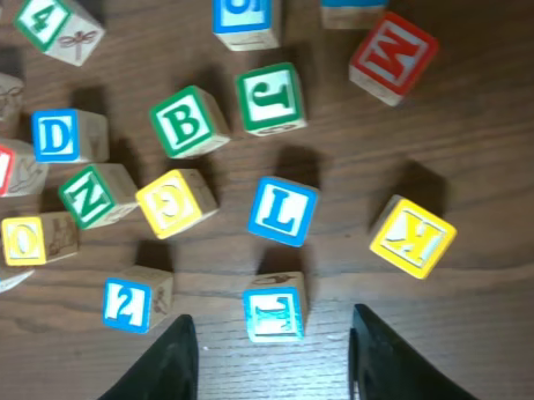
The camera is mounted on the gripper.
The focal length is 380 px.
To crop this photo so the blue-lettered cube located at (286, 200) stays in but the yellow cube located at (176, 200) is cut off, which side should I trim from, right or left? -> left
If you average the pixel positions of the blue-lettered cube located at (286, 200) and the yellow cube located at (176, 200), is the result to the right or left of the yellow cube located at (176, 200)? -> right
